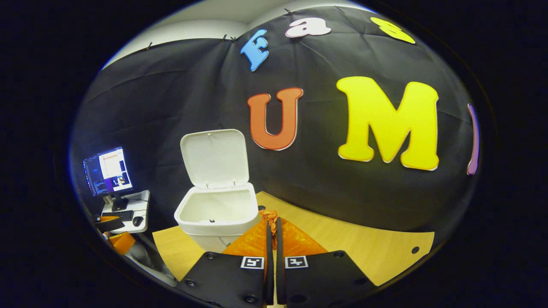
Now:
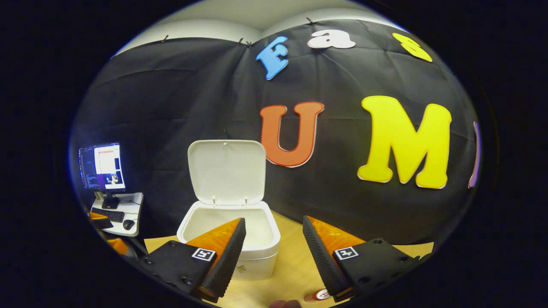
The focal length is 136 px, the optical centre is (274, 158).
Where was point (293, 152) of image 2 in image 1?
[278, 135]
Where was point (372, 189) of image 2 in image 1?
[356, 169]
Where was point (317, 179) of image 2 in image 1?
[302, 160]
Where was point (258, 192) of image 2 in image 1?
[244, 174]
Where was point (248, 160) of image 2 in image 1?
[231, 146]
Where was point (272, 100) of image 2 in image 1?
[257, 89]
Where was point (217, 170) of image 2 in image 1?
[207, 157]
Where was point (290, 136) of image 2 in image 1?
[275, 121]
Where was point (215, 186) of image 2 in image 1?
[206, 173]
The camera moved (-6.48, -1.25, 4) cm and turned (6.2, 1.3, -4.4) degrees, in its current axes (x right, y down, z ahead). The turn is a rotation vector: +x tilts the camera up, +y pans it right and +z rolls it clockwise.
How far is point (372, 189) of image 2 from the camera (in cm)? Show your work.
Same point in image 1: (356, 169)
Lens distortion: too large to triangulate
Estimated depth ≈ 34.7 cm
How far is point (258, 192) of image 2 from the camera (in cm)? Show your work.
Same point in image 1: (244, 174)
Lens distortion: too large to triangulate
Estimated depth ≈ 37.3 cm
